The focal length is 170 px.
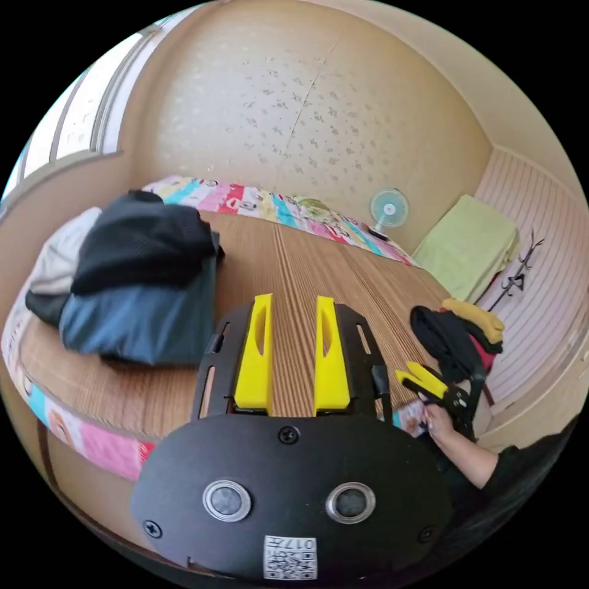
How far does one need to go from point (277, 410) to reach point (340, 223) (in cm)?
147.5

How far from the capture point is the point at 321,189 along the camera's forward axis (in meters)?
1.426

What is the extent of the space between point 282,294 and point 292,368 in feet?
0.668

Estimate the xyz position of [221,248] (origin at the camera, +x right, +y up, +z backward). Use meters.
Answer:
(-0.200, 0.137, -0.424)

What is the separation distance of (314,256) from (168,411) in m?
0.666

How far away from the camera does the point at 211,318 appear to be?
287 millimetres

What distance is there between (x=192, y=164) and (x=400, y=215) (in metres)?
1.950

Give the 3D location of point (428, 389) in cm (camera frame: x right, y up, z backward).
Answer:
(31.1, -20.9, -30.5)

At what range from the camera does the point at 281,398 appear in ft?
0.823

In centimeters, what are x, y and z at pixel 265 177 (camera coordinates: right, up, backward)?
(-27.5, 108.4, -129.2)

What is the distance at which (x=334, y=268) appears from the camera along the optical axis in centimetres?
67.8

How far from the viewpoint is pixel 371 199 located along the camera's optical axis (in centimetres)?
141.0

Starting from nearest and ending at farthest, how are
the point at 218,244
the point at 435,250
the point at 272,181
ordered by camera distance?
the point at 218,244
the point at 272,181
the point at 435,250

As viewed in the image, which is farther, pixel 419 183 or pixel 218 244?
pixel 419 183

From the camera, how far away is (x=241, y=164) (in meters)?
1.179

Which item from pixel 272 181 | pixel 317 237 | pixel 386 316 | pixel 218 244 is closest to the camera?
pixel 218 244

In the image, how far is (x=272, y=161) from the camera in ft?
3.952

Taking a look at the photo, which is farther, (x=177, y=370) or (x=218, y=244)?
(x=218, y=244)

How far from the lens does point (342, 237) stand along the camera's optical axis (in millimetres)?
1093

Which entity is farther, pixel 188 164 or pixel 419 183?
pixel 419 183

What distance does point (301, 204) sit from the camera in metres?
1.285

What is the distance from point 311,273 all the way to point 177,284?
16.58 inches

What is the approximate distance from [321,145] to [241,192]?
2.749 feet
